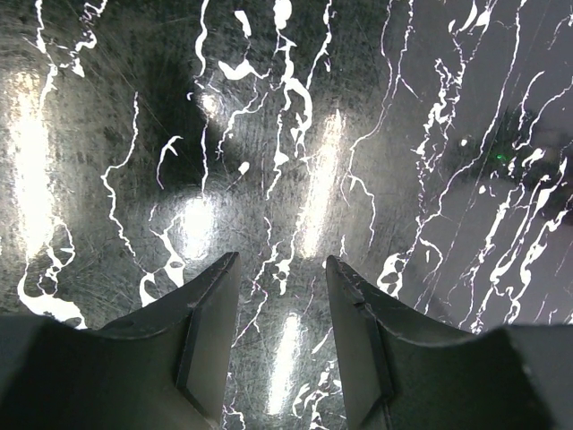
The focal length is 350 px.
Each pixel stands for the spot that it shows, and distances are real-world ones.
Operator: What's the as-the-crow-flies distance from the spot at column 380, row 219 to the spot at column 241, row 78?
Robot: 13.0 centimetres
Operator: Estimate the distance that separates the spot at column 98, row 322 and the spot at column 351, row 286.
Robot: 15.4 centimetres
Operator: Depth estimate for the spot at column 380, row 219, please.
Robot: 23.7 centimetres
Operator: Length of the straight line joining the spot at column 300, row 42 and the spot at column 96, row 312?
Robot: 17.6 centimetres
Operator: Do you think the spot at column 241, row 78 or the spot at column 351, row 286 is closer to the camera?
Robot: the spot at column 351, row 286
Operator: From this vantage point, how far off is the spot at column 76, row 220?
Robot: 16.5 centimetres
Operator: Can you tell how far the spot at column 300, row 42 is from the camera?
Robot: 17.1 centimetres
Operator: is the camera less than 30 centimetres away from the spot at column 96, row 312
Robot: yes
